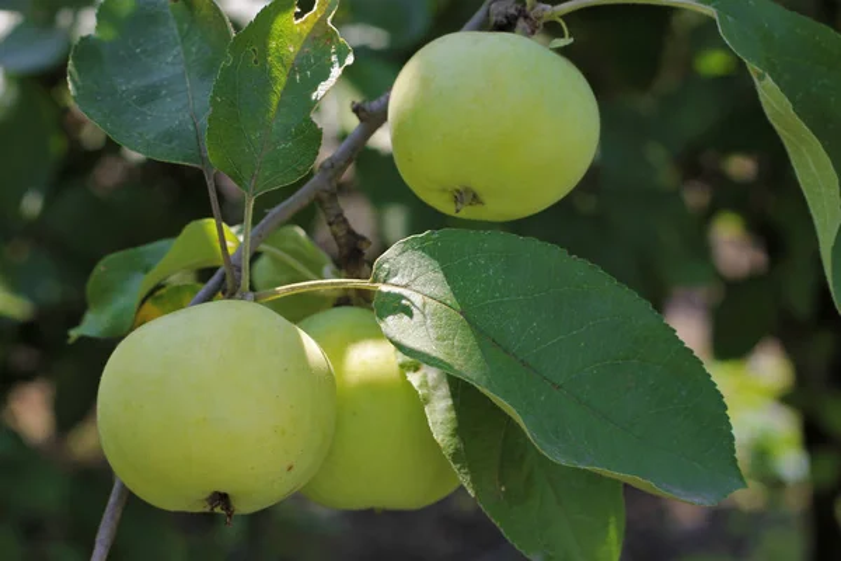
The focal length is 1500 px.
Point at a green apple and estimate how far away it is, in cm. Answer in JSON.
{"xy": [215, 410], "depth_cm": 37.2}
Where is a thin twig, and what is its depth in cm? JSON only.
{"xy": [309, 190], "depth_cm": 44.2}
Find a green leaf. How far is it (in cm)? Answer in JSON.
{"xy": [561, 356], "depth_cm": 39.0}
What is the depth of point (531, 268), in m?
0.395
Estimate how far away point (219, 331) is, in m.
0.380
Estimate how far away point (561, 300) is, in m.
0.396
